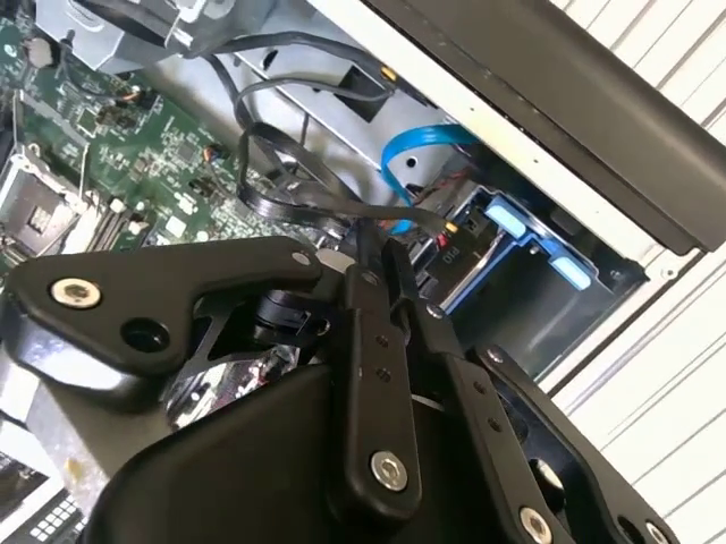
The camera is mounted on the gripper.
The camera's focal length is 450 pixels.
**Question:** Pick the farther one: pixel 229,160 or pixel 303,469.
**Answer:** Pixel 229,160.

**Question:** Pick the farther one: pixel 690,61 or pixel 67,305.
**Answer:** Pixel 690,61.

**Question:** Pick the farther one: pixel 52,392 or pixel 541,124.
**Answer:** Pixel 541,124.

